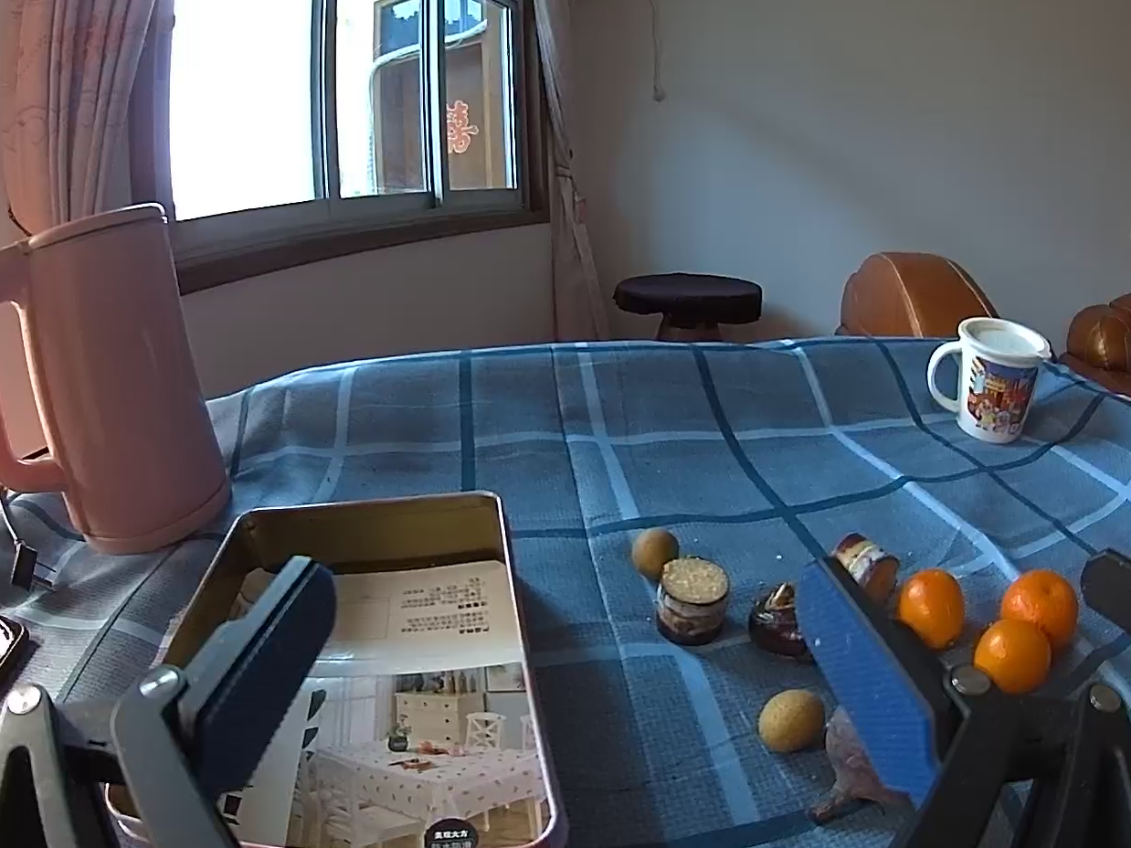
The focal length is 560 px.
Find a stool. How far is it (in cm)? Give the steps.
Location: (689, 299)
Edge pixels: (617, 307), (762, 307)
Span in the image = 762 − 617 = 145 px
Real span ≈ 57.6 cm
Depth = focal length × real span ÷ span in the image = 560 × 57.6 ÷ 145 = 222.5 cm
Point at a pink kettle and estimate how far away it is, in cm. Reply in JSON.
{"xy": [95, 382], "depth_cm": 27.2}
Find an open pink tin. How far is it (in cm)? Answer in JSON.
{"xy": [377, 506], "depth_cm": 28.3}
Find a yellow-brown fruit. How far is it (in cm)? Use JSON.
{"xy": [793, 722], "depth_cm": 17.3}
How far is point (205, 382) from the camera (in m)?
1.037
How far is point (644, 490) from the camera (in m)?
0.369
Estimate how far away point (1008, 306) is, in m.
1.952
